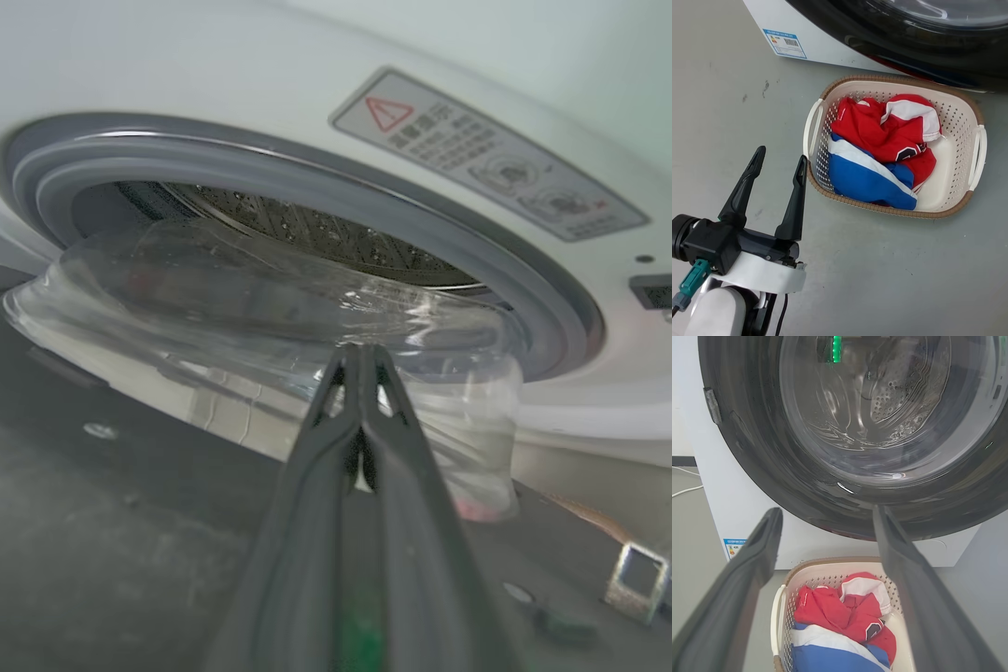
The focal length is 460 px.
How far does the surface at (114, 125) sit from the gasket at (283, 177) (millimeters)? About 63 millimetres
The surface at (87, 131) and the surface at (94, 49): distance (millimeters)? About 47 millimetres
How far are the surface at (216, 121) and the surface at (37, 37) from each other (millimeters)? About 52 millimetres
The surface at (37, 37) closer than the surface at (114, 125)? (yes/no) Yes
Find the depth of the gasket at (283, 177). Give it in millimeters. About 149 millimetres
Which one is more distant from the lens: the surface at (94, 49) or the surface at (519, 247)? The surface at (519, 247)
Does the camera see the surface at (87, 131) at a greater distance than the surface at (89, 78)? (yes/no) Yes
